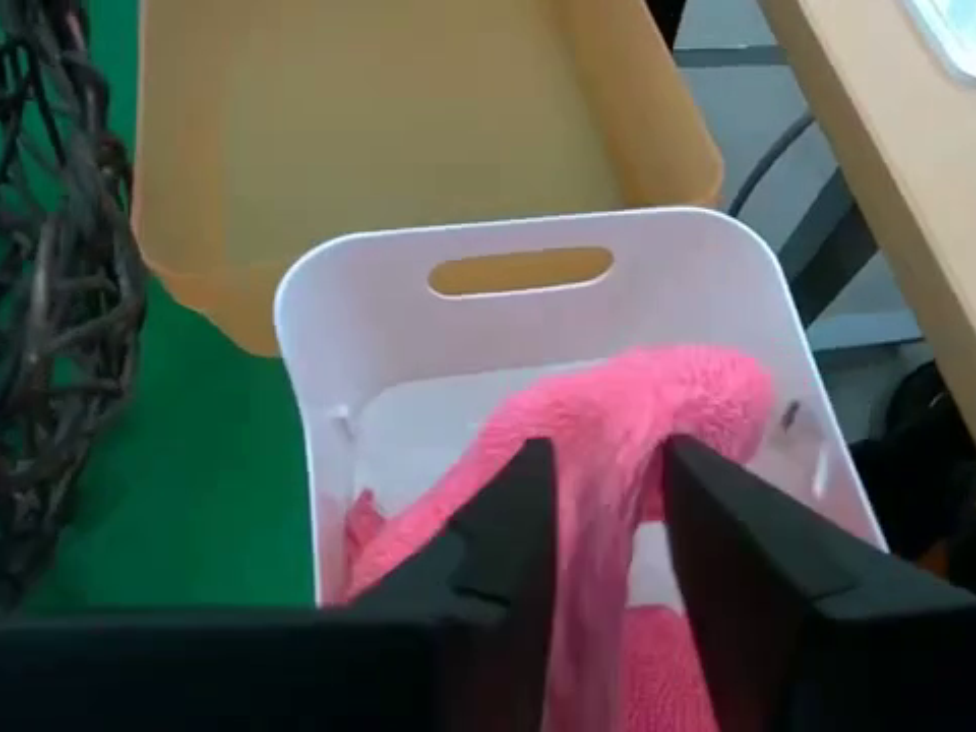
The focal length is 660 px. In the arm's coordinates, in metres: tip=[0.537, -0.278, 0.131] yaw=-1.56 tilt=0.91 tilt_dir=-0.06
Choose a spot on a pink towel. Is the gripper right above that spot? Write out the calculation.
Pink towel: at (602, 415)
Going straight down, the gripper lands at: (600, 475)
Offset right in the picture ≈ 0.001 m
Offset up in the picture ≈ 0.011 m
Picture right, in the arm's axes = (cos(yaw), sin(yaw)) = (cos(-1.56), sin(-1.56)) = (0.011, -1.000)
Picture up, in the arm's axes = (-sin(yaw), cos(yaw)) = (1.000, 0.011)
Move = offset right × picture right + offset up × picture up = 0.001 × (0.011, -1.000) + 0.011 × (1.000, 0.011) = (0.011, -0.001) m
New position = tip + move = (0.537, -0.278) + (0.011, -0.001) = (0.548, -0.279) m
Distance to move = √(0.011² + (-0.001)²) = 0.011 m
Lined up (within 0.02 m)? 0.011 < 0.02, so yes
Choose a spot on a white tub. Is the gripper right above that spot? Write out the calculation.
White tub: at (381, 306)
Going straight down, the gripper lands at: (600, 475)
Offset right in the picture ≈ -0.052 m
Offset up in the picture ≈ 0.079 m
Picture right, in the arm's axes = (cos(yaw), sin(yaw)) = (cos(-1.56), sin(-1.56)) = (0.011, -1.000)
Picture up, in the arm's axes = (-sin(yaw), cos(yaw)) = (1.000, 0.011)
Move = offset right × picture right + offset up × picture up = -0.052 × (0.011, -1.000) + 0.079 × (1.000, 0.011) = (0.078, 0.053) m
New position = tip + move = (0.537, -0.278) + (0.078, 0.053) = (0.615, -0.225) m
Distance to move = √(0.078² + 0.053²) = 0.094 m
Lined up (within 0.02 m)? 0.094 ≥ 0.02, so no
